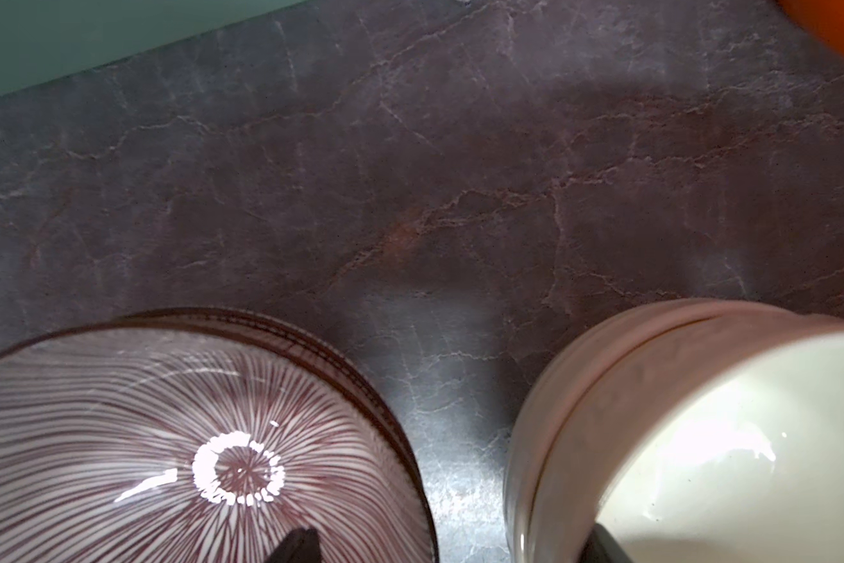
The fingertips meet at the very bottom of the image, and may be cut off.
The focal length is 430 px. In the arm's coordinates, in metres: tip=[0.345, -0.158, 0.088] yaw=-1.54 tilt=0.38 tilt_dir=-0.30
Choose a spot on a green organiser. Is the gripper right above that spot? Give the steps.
Green organiser: at (11, 3)
Where the gripper would land: (445, 538)
Error right in the picture ~ -0.102 m
Error up in the picture ~ 0.118 m
Picture right, in the arm's axes = (cos(yaw), sin(yaw)) = (cos(-1.54), sin(-1.54)) = (0.031, -1.000)
Picture up, in the arm's axes = (-sin(yaw), cos(yaw)) = (1.000, 0.031)
Move = error right * picture right + error up * picture up = -0.102 * (0.031, -1.000) + 0.118 * (1.000, 0.031) = (0.115, 0.106) m
Target = tip + move = (0.345, -0.158) + (0.115, 0.106) = (0.460, -0.052) m
Distance to move = sqrt(0.115**2 + 0.106**2) = 0.156 m
Lined up (within 0.02 m)? 0.156 >= 0.02, so no
